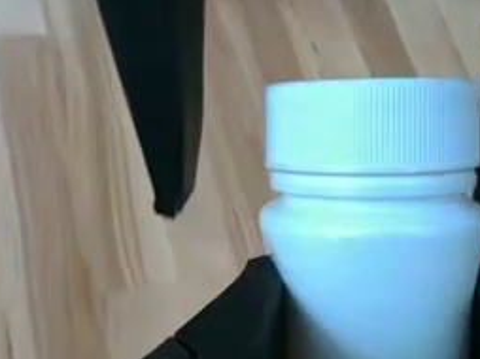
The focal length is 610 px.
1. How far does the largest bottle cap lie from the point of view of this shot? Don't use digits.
nine centimetres
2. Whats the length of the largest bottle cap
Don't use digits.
three centimetres
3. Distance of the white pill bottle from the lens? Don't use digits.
nine centimetres
